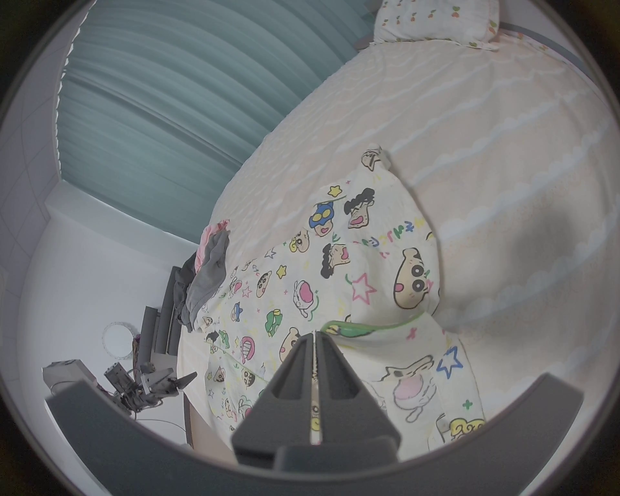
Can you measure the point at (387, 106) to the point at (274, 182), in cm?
My estimate is 35.6 centimetres.
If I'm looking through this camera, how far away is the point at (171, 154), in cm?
Roughly 116.3 centimetres from the viewpoint.
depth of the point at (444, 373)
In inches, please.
Roughly 3.5 inches.
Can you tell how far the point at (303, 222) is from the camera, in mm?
Looks like 287 millimetres.
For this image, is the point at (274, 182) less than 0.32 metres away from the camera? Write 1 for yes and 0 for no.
0
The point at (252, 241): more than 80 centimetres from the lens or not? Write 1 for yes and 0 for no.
0
